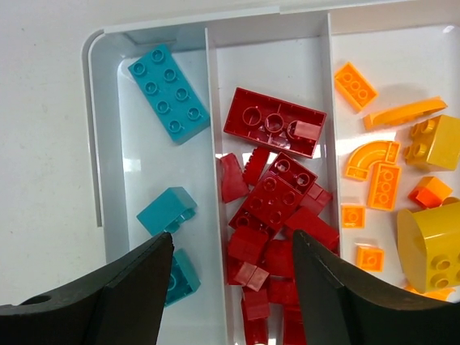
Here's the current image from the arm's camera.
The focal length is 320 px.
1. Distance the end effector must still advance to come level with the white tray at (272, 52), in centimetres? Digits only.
15.3
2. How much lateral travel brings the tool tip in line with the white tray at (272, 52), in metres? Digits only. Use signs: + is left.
-0.028
